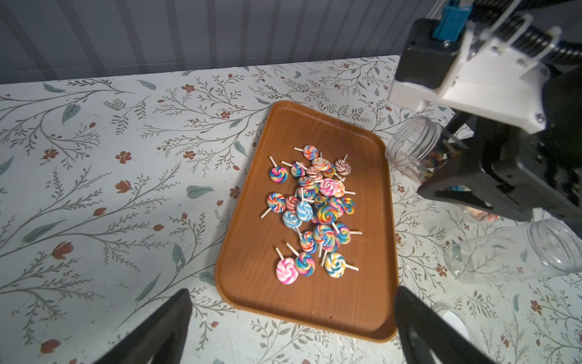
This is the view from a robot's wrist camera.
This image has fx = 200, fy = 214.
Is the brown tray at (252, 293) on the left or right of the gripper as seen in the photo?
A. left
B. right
A. left
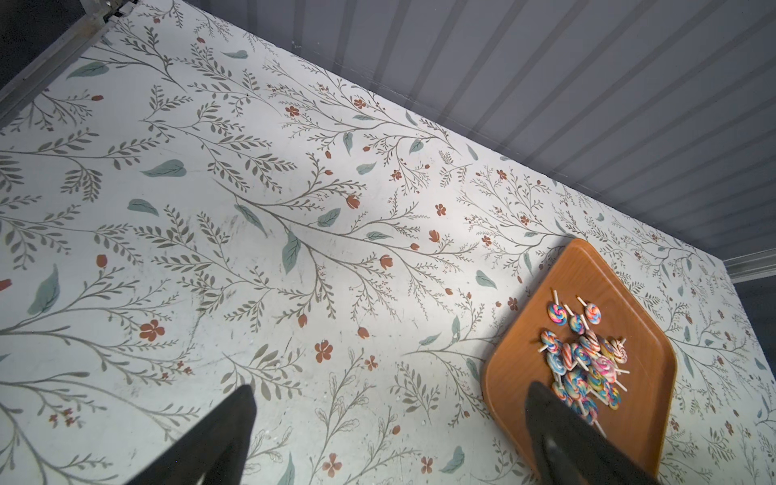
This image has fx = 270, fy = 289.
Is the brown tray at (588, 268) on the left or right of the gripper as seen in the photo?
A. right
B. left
A. right
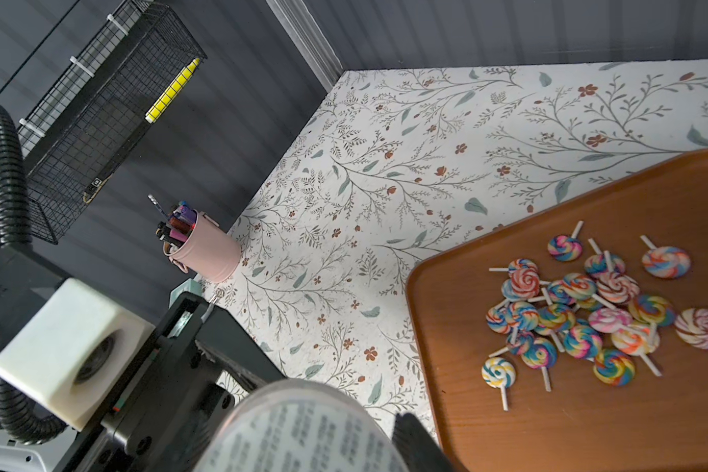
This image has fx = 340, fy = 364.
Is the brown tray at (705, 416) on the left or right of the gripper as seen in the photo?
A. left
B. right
B. right
